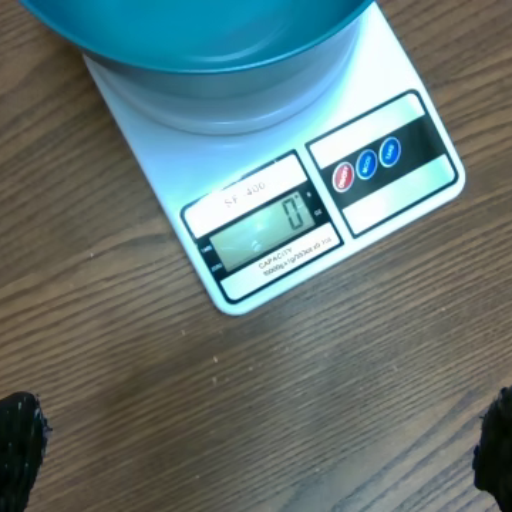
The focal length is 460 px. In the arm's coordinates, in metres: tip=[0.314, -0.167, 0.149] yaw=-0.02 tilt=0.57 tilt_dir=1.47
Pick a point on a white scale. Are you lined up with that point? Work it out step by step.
White scale: at (292, 169)
Where the gripper would land: (253, 353)
Error right in the image ≈ 0.018 m
Error up in the image ≈ 0.094 m
Image right, in the arm's axes = (cos(yaw), sin(yaw)) = (cos(-0.02), sin(-0.02)) = (1.000, -0.020)
Image up, in the arm's axes = (-sin(yaw), cos(yaw)) = (0.020, 1.000)
Move = error right × image right + error up × image up = 0.018 × (1.000, -0.020) + 0.094 × (0.020, 1.000) = (0.020, 0.094) m
New position = tip + move = (0.314, -0.167) + (0.020, 0.094) = (0.334, -0.073) m
Length of the move = √(0.020² + 0.094²) = 0.096 m
Lined up (within 0.02 m)? 0.096 ≥ 0.02, so no
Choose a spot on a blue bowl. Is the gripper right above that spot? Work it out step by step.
Blue bowl: at (169, 36)
Where the gripper would land: (253, 353)
Error right in the image ≈ -0.041 m
Error up in the image ≈ 0.149 m
Image right, in the arm's axes = (cos(yaw), sin(yaw)) = (cos(-0.02), sin(-0.02)) = (1.000, -0.020)
Image up, in the arm's axes = (-sin(yaw), cos(yaw)) = (0.020, 1.000)
Move = error right × image right + error up × image up = -0.041 × (1.000, -0.020) + 0.149 × (0.020, 1.000) = (-0.038, 0.150) m
New position = tip + move = (0.314, -0.167) + (-0.038, 0.150) = (0.276, -0.017) m
Length of the move = √((-0.038)² + 0.150²) = 0.155 m
Lined up (within 0.02 m)? 0.155 ≥ 0.02, so no
